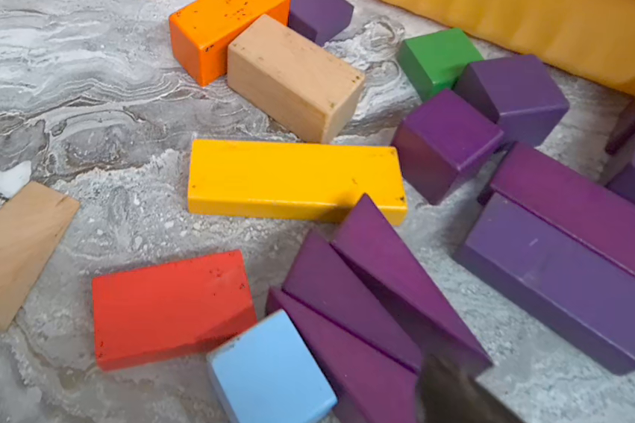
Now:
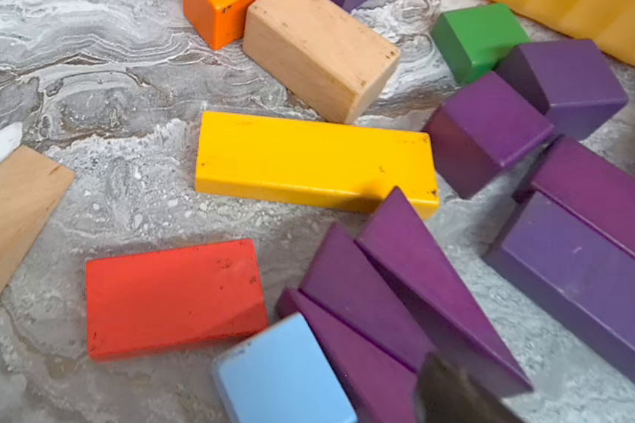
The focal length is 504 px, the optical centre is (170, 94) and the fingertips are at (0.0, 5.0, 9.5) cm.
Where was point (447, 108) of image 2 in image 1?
[408, 122]
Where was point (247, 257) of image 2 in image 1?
[236, 266]
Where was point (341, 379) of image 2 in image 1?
[321, 364]
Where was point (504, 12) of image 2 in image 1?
[459, 35]
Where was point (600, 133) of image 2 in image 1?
[554, 139]
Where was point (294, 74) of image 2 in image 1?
[273, 103]
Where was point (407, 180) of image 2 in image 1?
[376, 188]
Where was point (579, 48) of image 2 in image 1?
[522, 63]
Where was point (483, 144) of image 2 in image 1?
[442, 153]
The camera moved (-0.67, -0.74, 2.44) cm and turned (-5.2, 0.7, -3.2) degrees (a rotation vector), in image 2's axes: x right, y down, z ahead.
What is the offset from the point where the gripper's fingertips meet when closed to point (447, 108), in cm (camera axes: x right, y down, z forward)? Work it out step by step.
In image 1: (408, 122)
Lens distortion: small
Corrected for the turn = (408, 122) rotated by (5.2, -0.7, 3.2) degrees = (399, 89)
Shift in x = 399 - 447 = -48 px
Pixels from centre = 399 - 170 = 229 px
Depth = (focal length × move right - pixels from centre × move ahead) / shift = (504 × (-0.67) - 229 × 2.44) / (-48) = (-337.68 - 558.76) / (-48) = -896.44 / (-48) = 18.7 cm
Right of the camera = (x - centre x) × depth / focal length = (447 - 170) × 18.7 / 504 = 10.3 cm
Down from the camera = (y - centre y) × depth / focal length = (108 - 94) × 18.7 / 504 = 0.5 cm
Offset = (right, down, depth) - fingertips = (10.3, 0.5, 18.7) - (0.0, 5.0, 9.5) = (10.3, -4.5, 9.2) cm
Would the fingertips close on that exact spot? no
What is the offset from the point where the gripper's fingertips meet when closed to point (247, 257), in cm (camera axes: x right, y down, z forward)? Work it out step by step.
In image 1: (236, 266)
Lens distortion: small
Corrected for the turn = (236, 266) rotated by (5.2, -0.7, 3.2) degrees = (220, 219)
Shift in y = 219 - 257 = -38 px
Pixels from centre = 219 - 94 = 125 px
Depth = (focal length × move down - pixels from centre × move ahead) / shift = (504 × (-0.74) - 125 × 2.44) / (-38) = (-372.96 - 305) / (-38) = -677.96 / (-38) = 17.8 cm
Right of the camera ≈ 2.7 cm
Down from the camera ≈ 5.4 cm
Offset = (right, down, depth) - fingertips = (2.7, 5.4, 17.8) - (0.0, 5.0, 9.5) = (2.7, 0.4, 8.3) cm
Would the fingertips close on that exact spot? no
